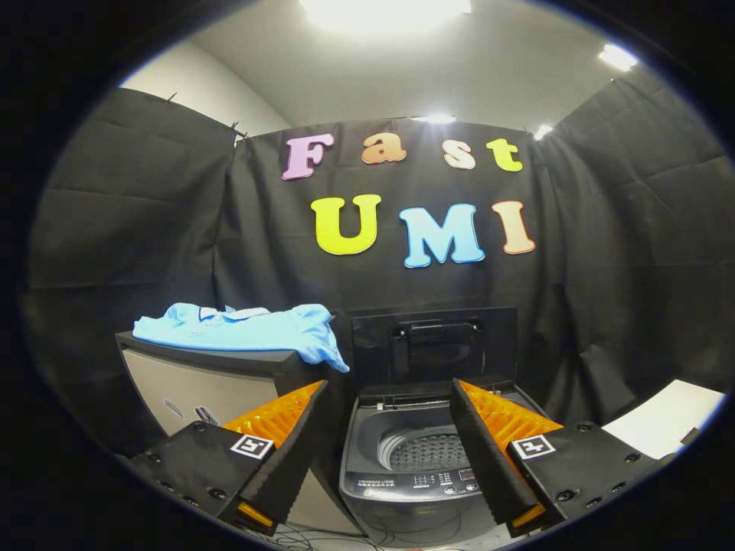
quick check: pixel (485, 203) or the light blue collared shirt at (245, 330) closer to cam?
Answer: That's the light blue collared shirt at (245, 330).
